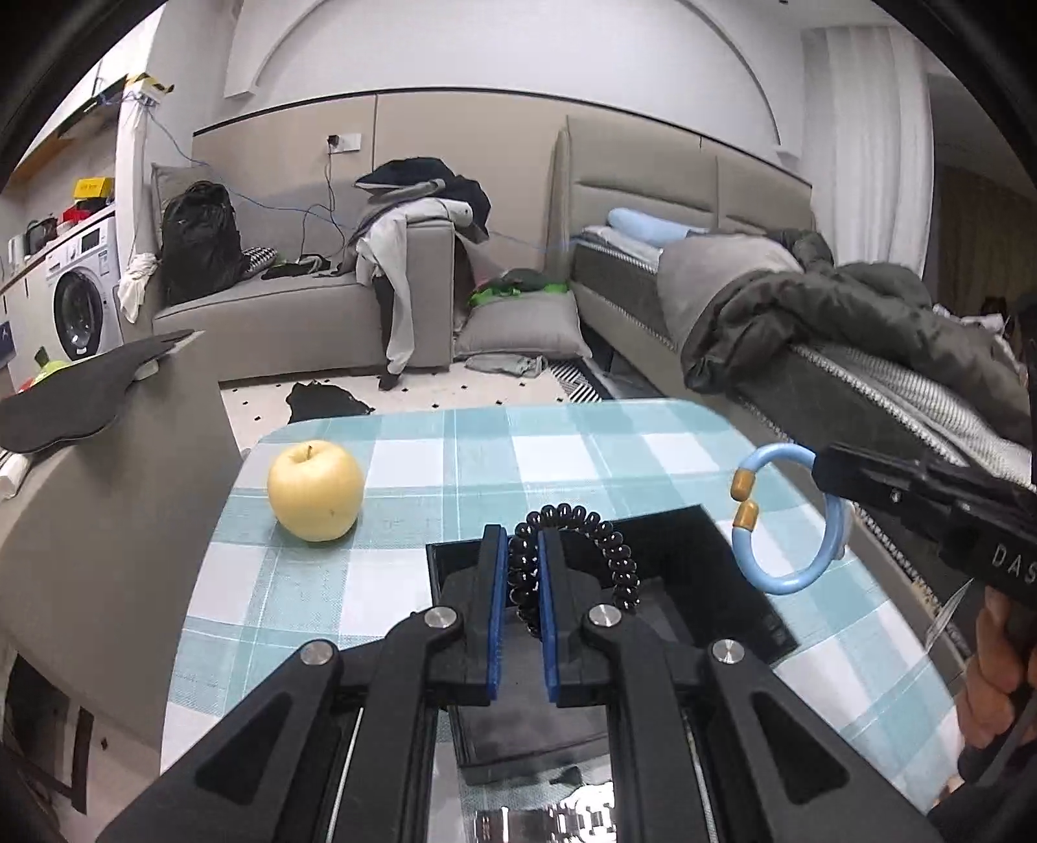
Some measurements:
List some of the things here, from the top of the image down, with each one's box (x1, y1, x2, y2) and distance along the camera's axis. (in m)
- light blue pillow: [607, 208, 709, 248]; 1.337 m
- gray sofa: [119, 220, 454, 381]; 1.077 m
- gray pillow: [656, 233, 803, 349]; 0.820 m
- gray pillow: [455, 291, 591, 359]; 1.383 m
- yellow apple: [267, 440, 365, 541]; 0.245 m
- black tray: [426, 506, 797, 784]; 0.237 m

